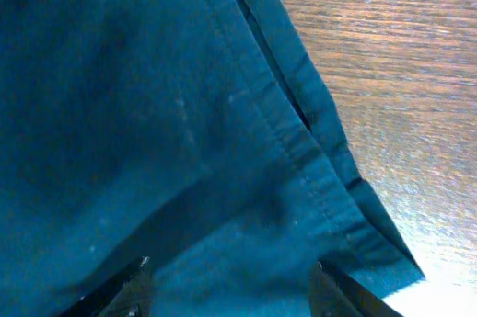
From the end effector fingertips to the dark bluish cloth at (142, 137) it is 9 centimeters.
